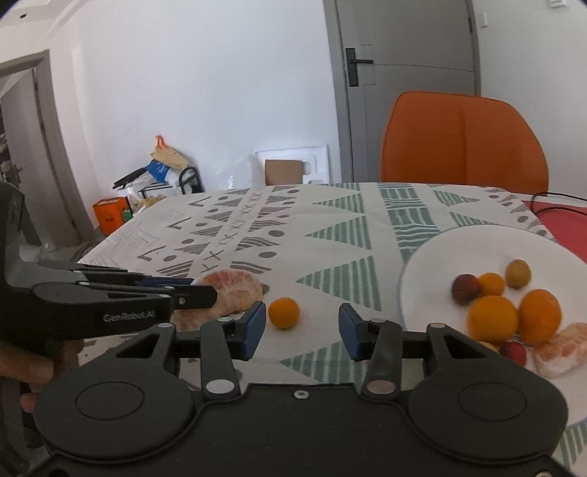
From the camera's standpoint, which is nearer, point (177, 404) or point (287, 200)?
point (177, 404)

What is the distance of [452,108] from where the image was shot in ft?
1.888

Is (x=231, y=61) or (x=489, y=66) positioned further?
(x=231, y=61)

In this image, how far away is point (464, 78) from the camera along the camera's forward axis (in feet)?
3.823

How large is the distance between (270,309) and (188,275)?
124 millimetres

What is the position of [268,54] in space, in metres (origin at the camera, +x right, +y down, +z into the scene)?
(-0.199, -1.108, 1.334)

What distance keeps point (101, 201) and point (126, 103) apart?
96.5cm

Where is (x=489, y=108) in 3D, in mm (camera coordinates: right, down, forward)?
(507, -362, 541)

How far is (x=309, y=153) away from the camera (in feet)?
5.266

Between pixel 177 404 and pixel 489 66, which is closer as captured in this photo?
pixel 177 404

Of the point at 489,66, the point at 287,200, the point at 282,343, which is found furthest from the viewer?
the point at 489,66

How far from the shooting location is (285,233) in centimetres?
33.1

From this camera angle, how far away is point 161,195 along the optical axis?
5.775 feet

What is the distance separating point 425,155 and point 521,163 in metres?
0.280

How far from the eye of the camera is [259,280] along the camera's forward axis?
10.16 inches

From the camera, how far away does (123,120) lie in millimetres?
1683

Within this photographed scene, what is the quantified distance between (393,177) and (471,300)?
450mm

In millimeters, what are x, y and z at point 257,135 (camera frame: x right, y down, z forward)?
(-280, -675, 1626)

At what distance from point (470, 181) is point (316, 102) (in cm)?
112.9

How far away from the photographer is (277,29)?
1.238 meters

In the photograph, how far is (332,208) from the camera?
0.370 meters

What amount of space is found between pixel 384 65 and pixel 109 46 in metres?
2.083

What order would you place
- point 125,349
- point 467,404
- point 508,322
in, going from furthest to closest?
point 508,322, point 125,349, point 467,404
